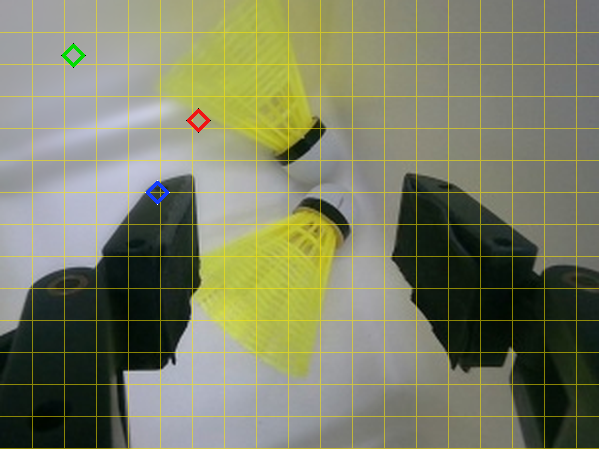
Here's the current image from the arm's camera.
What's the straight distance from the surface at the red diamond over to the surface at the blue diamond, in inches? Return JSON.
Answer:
{"value_in": 4.4}
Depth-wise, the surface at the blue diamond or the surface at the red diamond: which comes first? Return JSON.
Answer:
{"value": "surface at the blue diamond"}
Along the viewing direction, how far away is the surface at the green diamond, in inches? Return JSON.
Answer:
{"value_in": 6.9}
